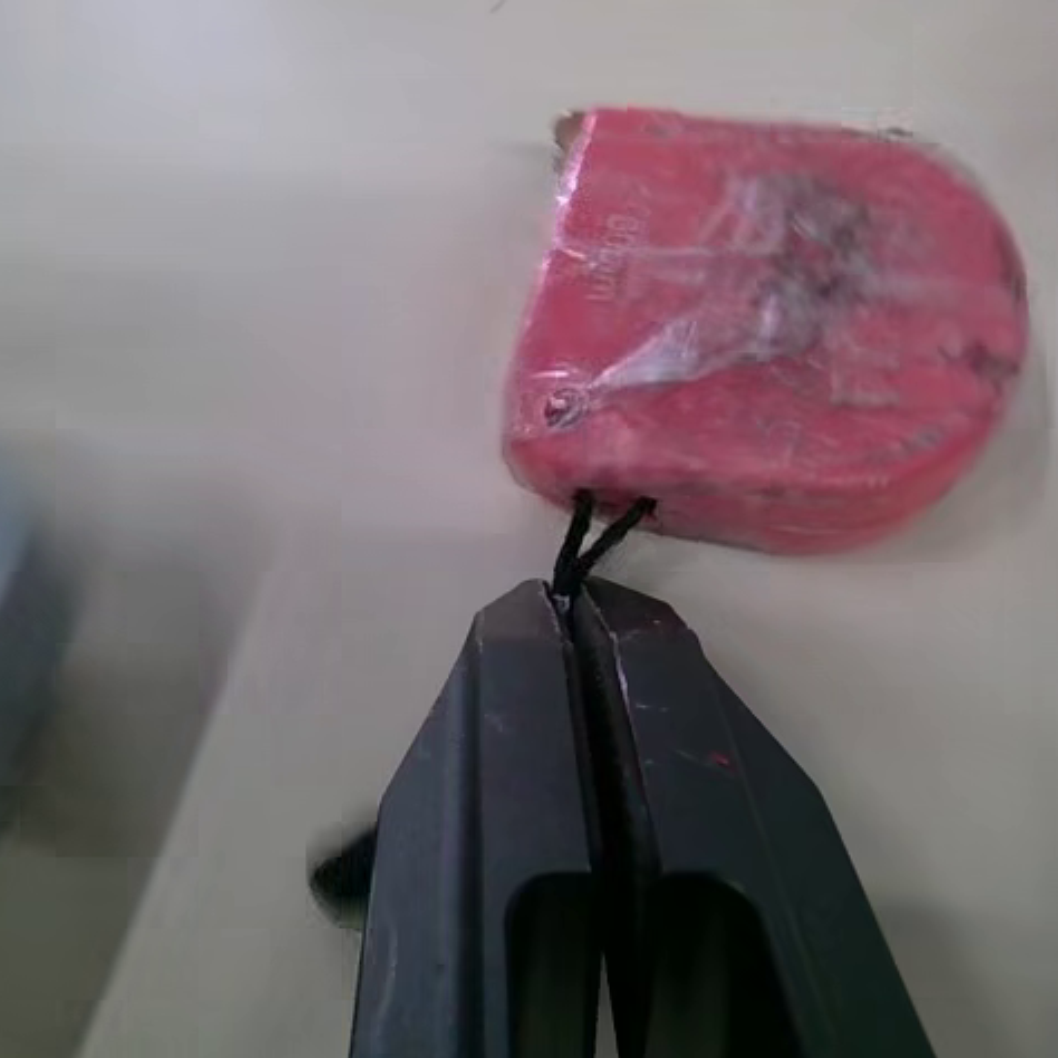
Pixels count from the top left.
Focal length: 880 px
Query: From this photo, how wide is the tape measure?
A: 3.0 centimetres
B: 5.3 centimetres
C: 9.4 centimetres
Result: B: 5.3 centimetres
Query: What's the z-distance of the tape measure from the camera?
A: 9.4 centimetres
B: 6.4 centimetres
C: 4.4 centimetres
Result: A: 9.4 centimetres
